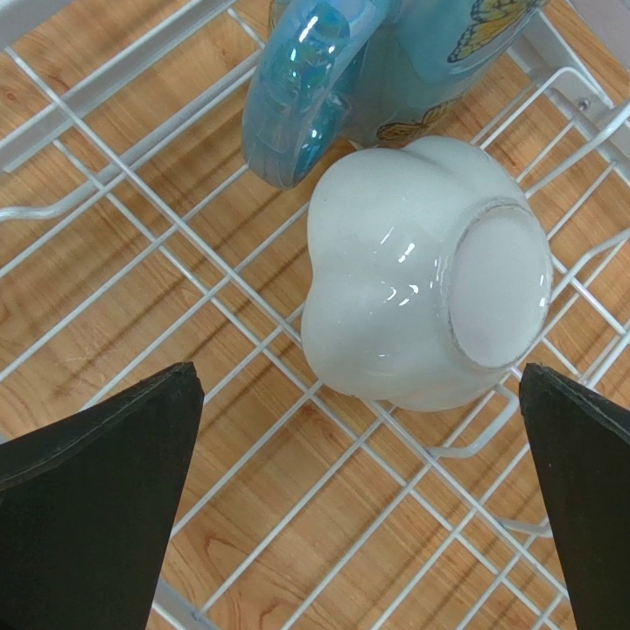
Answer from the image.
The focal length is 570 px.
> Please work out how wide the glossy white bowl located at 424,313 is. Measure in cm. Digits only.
7.6
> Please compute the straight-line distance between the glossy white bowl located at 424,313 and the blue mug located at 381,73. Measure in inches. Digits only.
3.0
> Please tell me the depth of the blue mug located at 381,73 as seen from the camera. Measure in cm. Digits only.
17.3
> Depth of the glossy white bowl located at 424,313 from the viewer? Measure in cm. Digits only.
15.9
